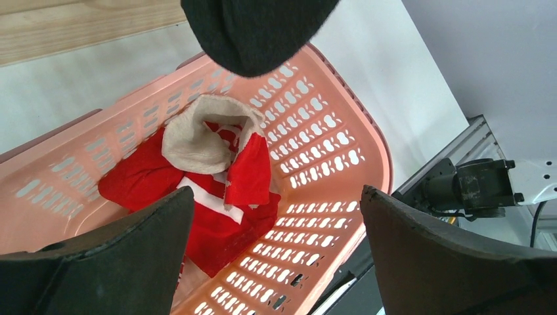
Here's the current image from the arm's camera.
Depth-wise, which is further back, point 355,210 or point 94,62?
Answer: Point 94,62 is further away.
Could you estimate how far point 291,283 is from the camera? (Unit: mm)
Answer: I'd estimate 233 mm.
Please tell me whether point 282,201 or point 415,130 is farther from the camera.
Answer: That would be point 415,130.
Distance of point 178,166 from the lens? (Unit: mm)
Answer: Approximately 250 mm.
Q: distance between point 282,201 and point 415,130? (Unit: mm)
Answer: I get 349 mm.
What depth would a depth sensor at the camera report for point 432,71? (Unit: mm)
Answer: I'd say 648 mm.
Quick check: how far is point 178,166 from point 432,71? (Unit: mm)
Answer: That's roughly 631 mm.
